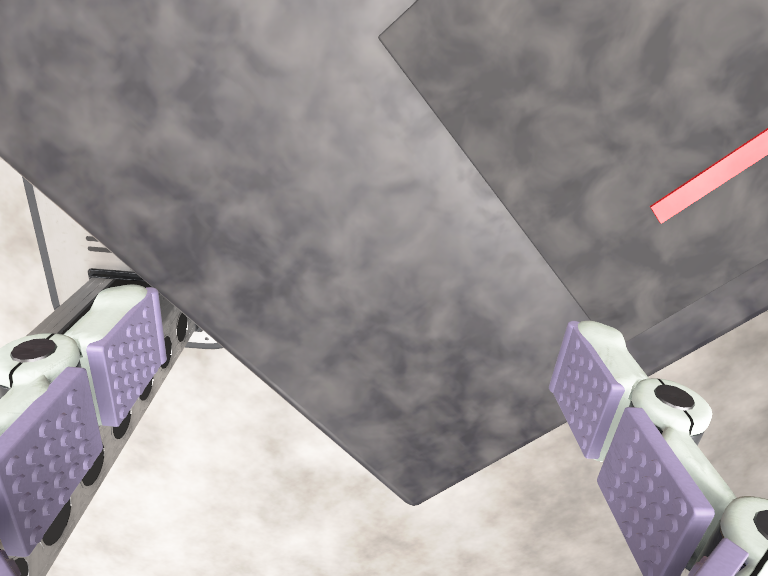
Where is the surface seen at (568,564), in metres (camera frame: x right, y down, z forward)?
(0.671, 1.005, 1.868)

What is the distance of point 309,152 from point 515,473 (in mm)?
1488

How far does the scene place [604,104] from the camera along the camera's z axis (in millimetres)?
420

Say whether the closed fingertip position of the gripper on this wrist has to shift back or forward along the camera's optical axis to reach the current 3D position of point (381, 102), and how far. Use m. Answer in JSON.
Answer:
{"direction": "forward", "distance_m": 0.284}

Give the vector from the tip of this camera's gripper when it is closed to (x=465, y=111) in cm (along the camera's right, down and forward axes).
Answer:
(7.2, -15.9, 28.3)

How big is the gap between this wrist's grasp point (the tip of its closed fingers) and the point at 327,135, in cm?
33.2

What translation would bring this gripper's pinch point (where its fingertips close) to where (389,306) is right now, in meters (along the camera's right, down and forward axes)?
(0.011, 0.005, 0.374)

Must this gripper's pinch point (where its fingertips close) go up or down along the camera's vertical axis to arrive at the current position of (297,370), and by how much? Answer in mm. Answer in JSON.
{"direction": "down", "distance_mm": 75}

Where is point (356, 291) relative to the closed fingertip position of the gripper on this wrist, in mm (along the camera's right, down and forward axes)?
(-22, -10, 367)

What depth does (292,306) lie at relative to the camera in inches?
20.22

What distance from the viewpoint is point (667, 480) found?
9.1 cm

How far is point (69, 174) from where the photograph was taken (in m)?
0.45

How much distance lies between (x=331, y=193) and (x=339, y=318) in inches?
5.13

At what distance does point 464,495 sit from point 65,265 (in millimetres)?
1343

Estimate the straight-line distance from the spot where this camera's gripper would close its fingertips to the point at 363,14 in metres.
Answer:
0.34

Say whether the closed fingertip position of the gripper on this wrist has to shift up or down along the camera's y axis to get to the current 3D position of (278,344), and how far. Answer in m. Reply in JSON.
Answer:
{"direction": "down", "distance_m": 0.045}

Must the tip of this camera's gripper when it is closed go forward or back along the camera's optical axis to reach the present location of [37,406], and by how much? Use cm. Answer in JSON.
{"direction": "back", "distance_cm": 4.9}

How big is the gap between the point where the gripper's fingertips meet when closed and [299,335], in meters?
0.40

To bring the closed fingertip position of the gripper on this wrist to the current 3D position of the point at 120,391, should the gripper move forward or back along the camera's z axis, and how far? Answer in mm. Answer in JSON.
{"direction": "back", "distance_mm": 23}

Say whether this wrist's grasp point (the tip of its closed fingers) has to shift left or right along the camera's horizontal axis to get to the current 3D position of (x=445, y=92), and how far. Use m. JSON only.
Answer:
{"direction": "right", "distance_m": 0.055}
